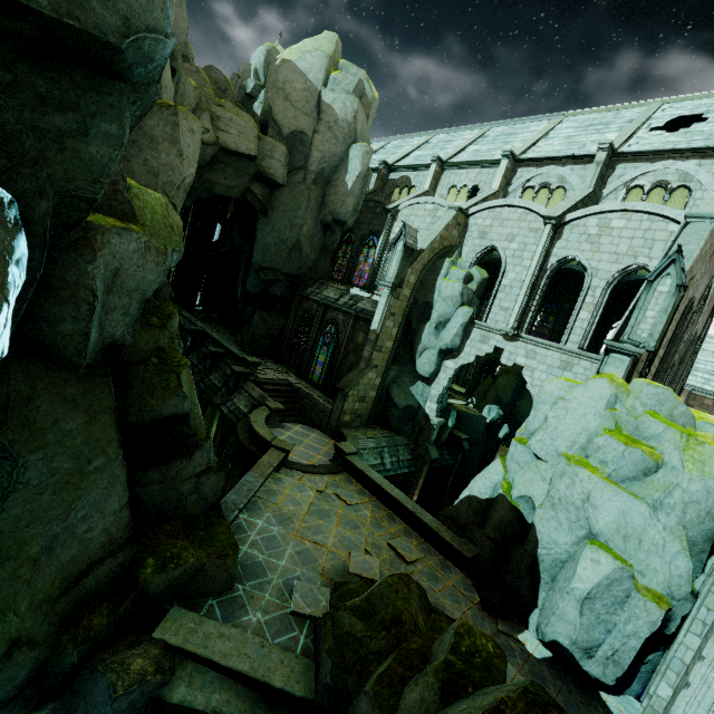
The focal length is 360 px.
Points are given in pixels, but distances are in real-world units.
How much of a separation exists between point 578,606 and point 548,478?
385 centimetres

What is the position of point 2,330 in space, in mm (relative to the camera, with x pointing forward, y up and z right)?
(5250, 386, -5209)

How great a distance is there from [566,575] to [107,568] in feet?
38.2

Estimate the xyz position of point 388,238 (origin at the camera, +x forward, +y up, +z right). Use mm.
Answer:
(27234, 9064, 2426)

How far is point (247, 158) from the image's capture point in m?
22.7

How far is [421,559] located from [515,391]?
22.9 metres

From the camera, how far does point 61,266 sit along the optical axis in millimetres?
6375

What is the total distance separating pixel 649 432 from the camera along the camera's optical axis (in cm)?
1073

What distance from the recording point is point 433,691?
5.36 metres

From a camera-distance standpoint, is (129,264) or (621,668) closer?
(129,264)

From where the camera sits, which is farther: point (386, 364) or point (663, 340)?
point (386, 364)

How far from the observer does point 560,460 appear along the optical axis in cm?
1173

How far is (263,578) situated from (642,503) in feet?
34.6

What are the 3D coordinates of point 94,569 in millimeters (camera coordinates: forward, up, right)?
(7328, -4363, -5393)

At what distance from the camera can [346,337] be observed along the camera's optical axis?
23203 mm

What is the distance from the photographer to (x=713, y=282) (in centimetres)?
2089

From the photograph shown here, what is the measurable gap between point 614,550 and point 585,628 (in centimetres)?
216

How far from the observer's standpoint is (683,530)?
9.34 m

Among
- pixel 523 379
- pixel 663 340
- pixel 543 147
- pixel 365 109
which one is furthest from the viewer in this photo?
pixel 523 379

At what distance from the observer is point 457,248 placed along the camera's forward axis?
74.4 ft

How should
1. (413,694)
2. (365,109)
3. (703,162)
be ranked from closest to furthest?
1. (413,694)
2. (703,162)
3. (365,109)

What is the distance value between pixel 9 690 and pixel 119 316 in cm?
683

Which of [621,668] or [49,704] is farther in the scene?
[621,668]
